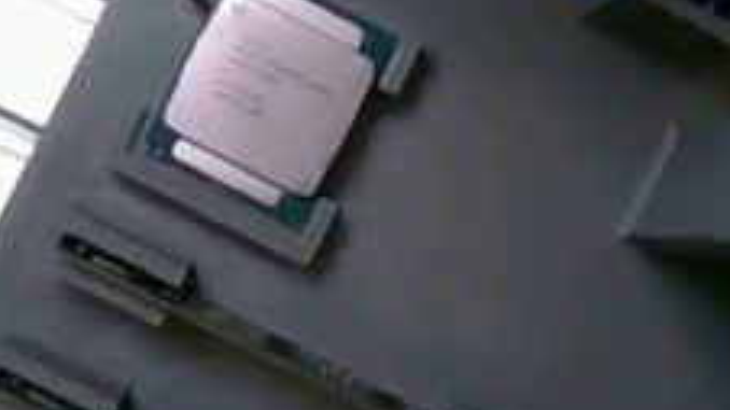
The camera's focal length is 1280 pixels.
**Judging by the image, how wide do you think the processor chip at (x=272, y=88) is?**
About 4.2 cm.

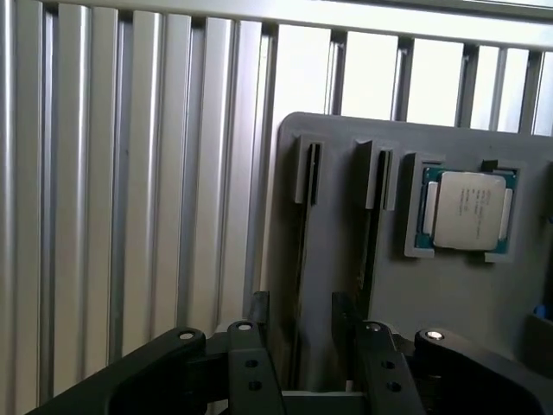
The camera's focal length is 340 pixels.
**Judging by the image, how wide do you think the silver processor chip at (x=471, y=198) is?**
About 3.8 cm.

